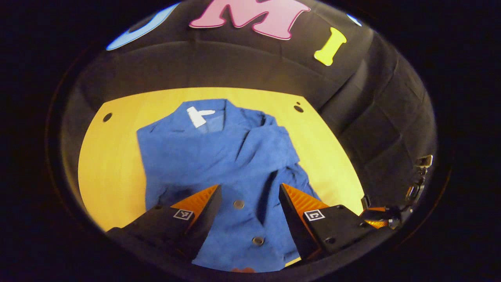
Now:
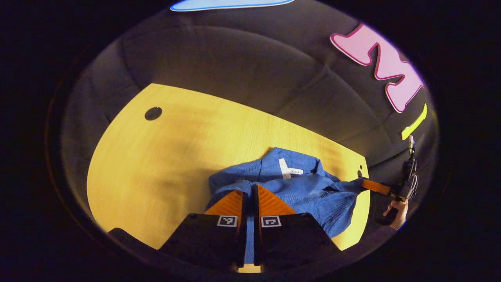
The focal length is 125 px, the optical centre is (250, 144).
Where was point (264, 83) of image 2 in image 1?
[166, 69]
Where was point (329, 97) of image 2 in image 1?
[214, 56]
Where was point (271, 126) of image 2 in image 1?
[184, 95]
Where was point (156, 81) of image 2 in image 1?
[107, 100]
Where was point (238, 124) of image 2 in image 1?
[161, 102]
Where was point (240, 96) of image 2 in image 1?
[159, 85]
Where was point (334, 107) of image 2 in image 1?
[224, 61]
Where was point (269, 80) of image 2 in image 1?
[168, 66]
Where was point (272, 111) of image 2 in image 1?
[183, 85]
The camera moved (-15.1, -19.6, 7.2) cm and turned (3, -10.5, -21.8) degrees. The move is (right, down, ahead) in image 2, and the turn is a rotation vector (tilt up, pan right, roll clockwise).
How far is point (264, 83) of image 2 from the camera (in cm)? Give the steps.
Same point in image 1: (166, 69)
Lens distortion: too large to triangulate
Depth by eye ≈ 29.1 cm
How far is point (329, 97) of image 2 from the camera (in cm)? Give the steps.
Same point in image 1: (214, 56)
Lens distortion: too large to triangulate
Depth by eye ≈ 27.7 cm
